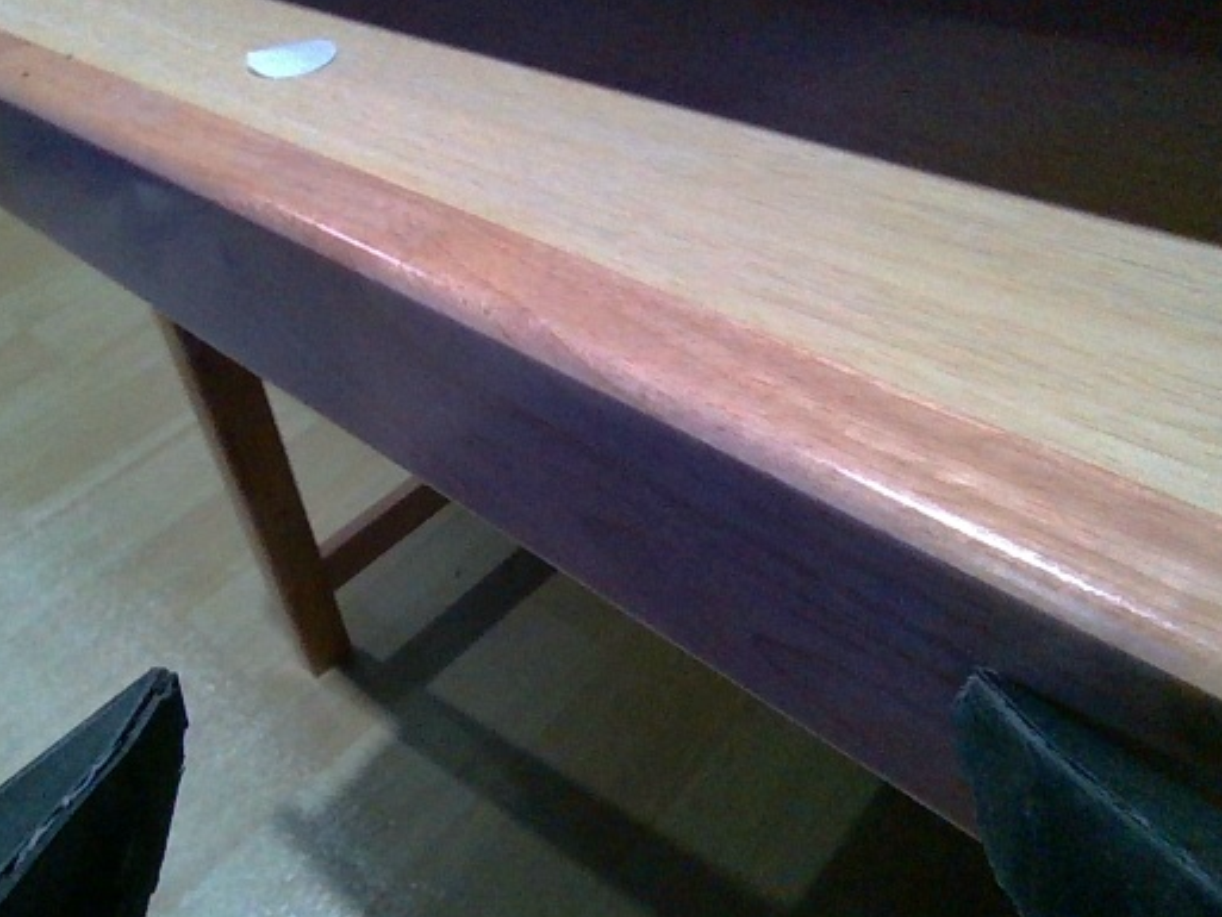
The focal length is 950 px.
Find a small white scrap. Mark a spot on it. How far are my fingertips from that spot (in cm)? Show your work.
Where the fingertips would meet: pixel (558, 705), depth ≈ 10.0 cm
Small white scrap: pixel (291, 55), depth ≈ 26.4 cm
Ahead = object depth - fingertip depth = 26.4 - 10.0 = 16.4 cm
Right of the fingertips ≈ -6.2 cm
Down from the fingertips ≈ -14.5 cm
Total distance = sqrt(ahead^2 + right^2 + down^2) = sqrt(16.4^2 + (-6.2)^2 + (-14.5)^2) = 22.8 cm
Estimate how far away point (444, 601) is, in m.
0.951
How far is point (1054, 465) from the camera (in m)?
0.099
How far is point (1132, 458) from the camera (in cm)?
12.8
